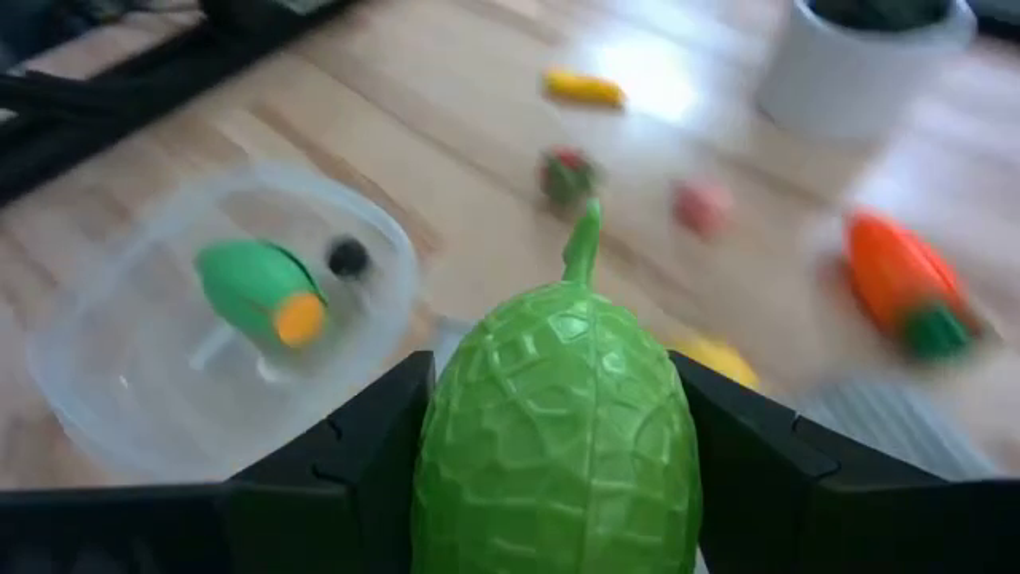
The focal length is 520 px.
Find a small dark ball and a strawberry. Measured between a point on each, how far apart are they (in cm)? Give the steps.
Small dark ball: at (345, 254), depth ≈ 30.5 cm
Strawberry: at (568, 176), depth ≈ 32.2 cm
Offset in the image plane ≈ 14.1 cm
Depth offset = 32.2 - 30.5 = 1.7 cm
Distance = √(offset in the image plane² + depth offset²) = √(14.1² + 1.7²) = 14.2 cm
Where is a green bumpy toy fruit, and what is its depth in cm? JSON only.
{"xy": [557, 431], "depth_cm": 6.6}
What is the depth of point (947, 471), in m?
0.216
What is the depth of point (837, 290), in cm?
29.2
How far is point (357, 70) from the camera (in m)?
0.454
